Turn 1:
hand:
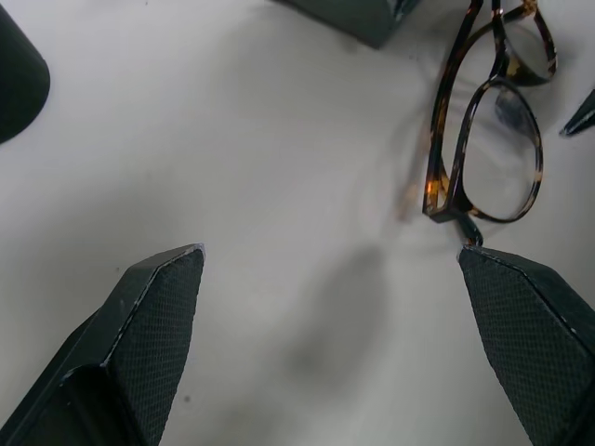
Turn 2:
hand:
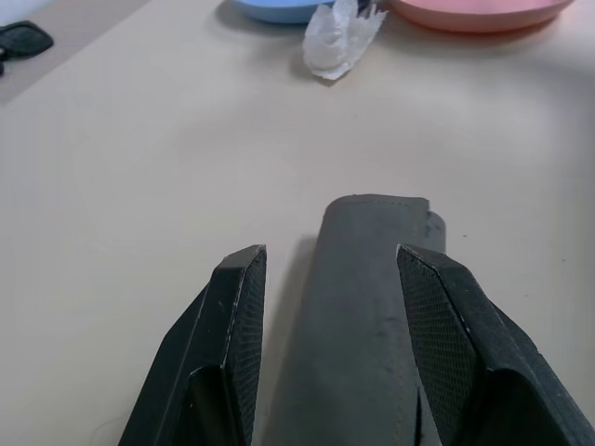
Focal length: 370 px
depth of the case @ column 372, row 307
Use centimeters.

14.3 centimetres.

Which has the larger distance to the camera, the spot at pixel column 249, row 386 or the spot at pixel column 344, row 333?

The spot at pixel column 344, row 333.

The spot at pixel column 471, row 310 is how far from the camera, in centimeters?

6.7 centimetres.

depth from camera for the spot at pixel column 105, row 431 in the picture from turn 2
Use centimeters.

15.3 centimetres.

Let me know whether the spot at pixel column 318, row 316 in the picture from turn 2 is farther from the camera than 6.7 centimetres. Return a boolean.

True

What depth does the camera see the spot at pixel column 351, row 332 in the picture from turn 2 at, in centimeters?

13.6 centimetres.

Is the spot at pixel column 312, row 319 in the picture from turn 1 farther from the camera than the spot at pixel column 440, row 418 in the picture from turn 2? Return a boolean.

True

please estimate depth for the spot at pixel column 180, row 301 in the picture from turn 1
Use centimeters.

8.3 centimetres.

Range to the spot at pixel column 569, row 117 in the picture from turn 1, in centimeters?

15.4 centimetres.

